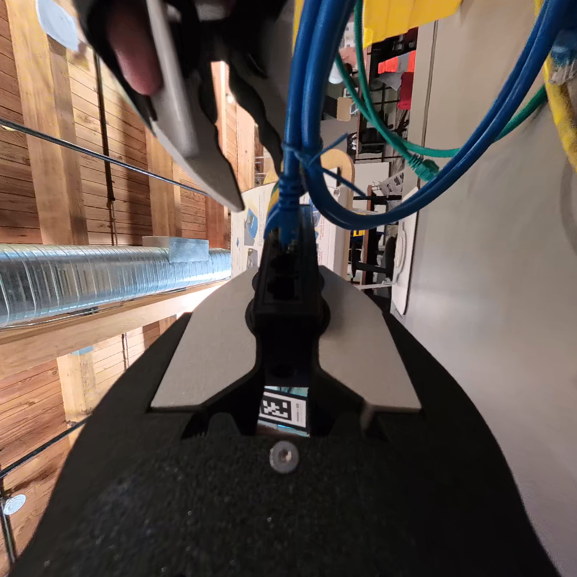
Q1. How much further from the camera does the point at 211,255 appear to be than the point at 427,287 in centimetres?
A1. about 290 cm

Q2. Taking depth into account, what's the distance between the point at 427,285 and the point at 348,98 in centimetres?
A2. about 464 cm

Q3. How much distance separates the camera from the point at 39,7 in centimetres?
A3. about 170 cm

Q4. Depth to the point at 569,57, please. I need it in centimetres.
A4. about 11 cm

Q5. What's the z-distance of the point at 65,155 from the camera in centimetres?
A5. about 196 cm

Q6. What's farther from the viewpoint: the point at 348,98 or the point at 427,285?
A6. the point at 348,98

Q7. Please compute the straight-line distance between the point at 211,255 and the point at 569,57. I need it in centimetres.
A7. about 333 cm

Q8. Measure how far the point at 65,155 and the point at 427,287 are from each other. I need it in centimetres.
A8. about 279 cm

